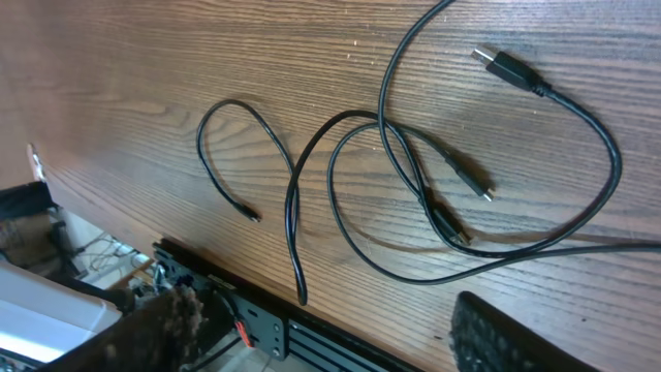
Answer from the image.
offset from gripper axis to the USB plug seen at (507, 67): Right: 10.2 cm; up: 5.3 cm.
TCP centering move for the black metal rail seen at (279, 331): Left: 5.6 cm; down: 23.9 cm.
